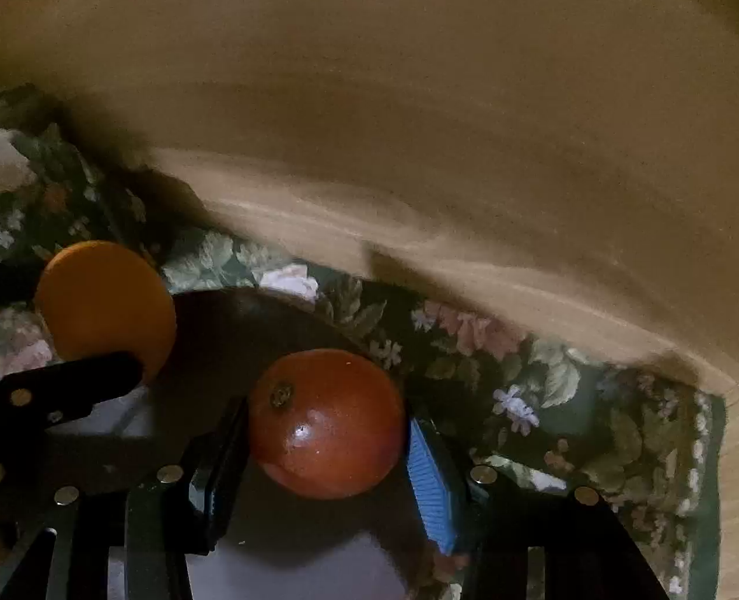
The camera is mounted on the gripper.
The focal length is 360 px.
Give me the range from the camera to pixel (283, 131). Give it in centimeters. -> 15.9cm.
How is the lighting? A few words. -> Dim, with strong shadows
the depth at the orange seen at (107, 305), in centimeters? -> 10.2cm.
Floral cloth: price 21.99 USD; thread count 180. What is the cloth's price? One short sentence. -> The cloth's price is 21.99 USD.
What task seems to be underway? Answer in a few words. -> Gripping a round fruit
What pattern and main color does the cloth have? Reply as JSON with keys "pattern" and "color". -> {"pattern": "floral", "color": "dark green"}
